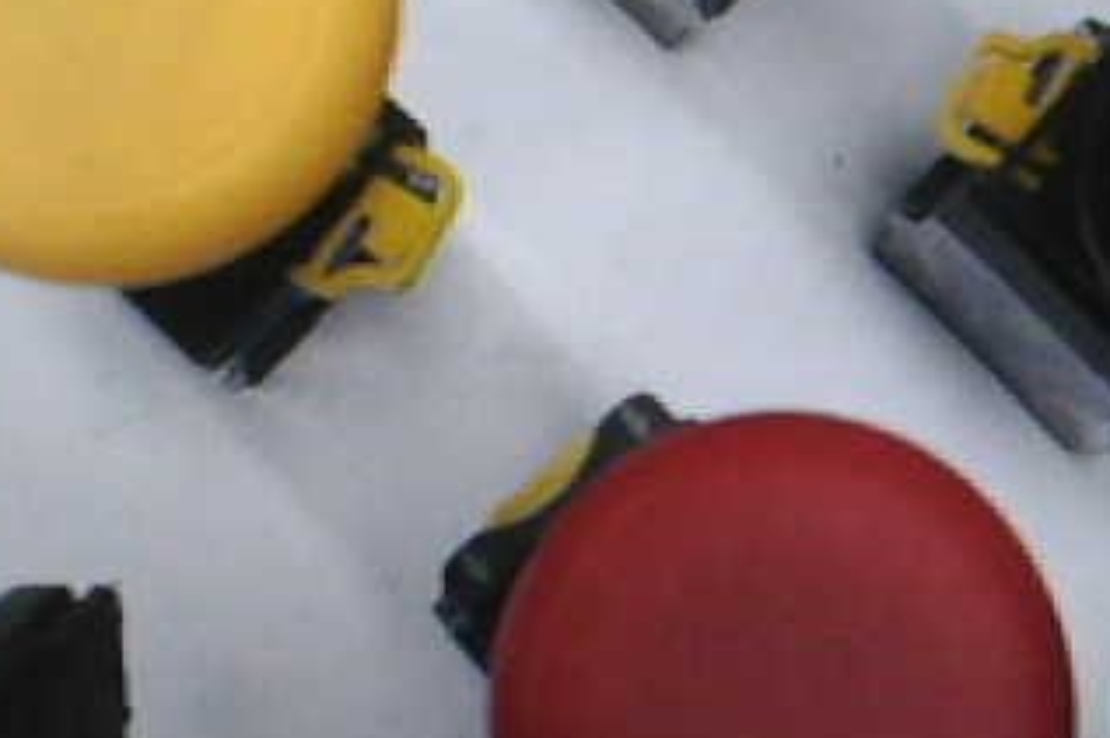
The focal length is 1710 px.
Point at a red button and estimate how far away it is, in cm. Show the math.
Position in the image: (786, 669)
Edge pixels: (491, 718), (1069, 718)
Apparent size = 1069 - 491 = 578 px
Real size: about 3.7 cm
Distance = focal length * real size / apparent size = 1710 * 3.7 / 578 = 10.9 cm
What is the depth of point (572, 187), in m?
0.189
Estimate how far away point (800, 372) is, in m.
0.189
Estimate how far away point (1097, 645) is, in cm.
18.9
